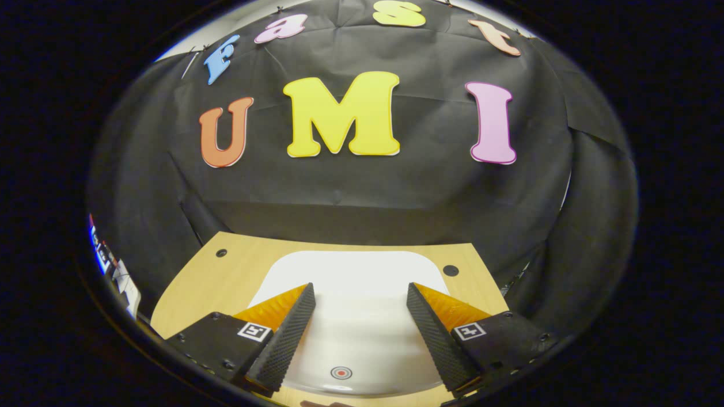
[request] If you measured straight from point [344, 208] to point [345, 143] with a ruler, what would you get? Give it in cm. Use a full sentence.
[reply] The real-world distance between point [344, 208] and point [345, 143] is approximately 23.4 centimeters.
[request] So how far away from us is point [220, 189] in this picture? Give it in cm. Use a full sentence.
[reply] In this image, the depth of point [220, 189] is roughly 59.5 centimeters.
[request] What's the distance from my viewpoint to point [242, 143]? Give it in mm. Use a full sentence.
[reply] Point [242, 143] sits 515 millimeters from the camera.
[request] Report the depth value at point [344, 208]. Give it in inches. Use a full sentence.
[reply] From the lens, point [344, 208] is about 23.7 inches away.
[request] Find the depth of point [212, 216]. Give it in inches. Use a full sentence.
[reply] In this image, the depth of point [212, 216] is roughly 26.4 inches.
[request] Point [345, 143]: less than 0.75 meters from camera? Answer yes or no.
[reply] Yes
